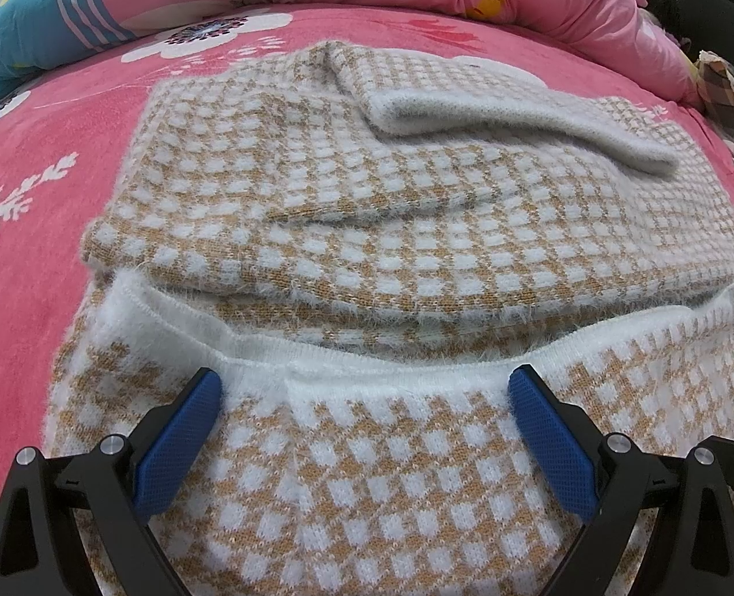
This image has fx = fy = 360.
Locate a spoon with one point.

spoon not found

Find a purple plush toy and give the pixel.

not in this picture

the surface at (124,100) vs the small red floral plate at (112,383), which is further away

no small red floral plate in this image

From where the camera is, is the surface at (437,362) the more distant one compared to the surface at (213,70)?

no

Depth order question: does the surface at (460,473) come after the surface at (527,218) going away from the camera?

no

